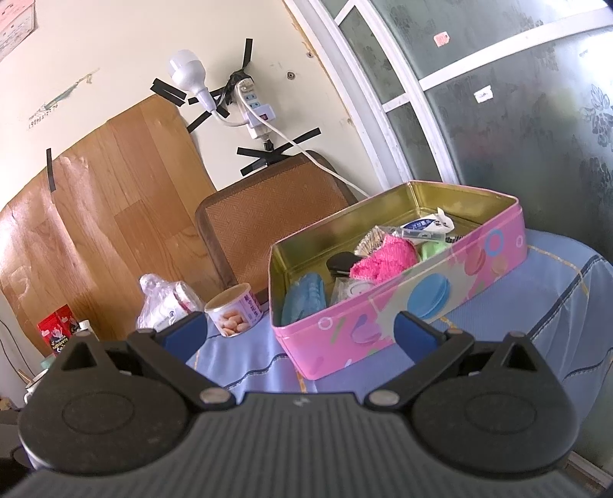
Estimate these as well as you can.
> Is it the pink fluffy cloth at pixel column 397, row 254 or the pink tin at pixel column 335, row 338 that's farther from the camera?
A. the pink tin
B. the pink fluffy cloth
B. the pink fluffy cloth
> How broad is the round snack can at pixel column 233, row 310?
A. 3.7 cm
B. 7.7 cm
B. 7.7 cm
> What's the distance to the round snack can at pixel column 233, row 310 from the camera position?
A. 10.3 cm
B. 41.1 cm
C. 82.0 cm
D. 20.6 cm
B. 41.1 cm
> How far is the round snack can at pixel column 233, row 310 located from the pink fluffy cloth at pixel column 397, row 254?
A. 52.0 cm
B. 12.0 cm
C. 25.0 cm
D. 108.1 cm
C. 25.0 cm
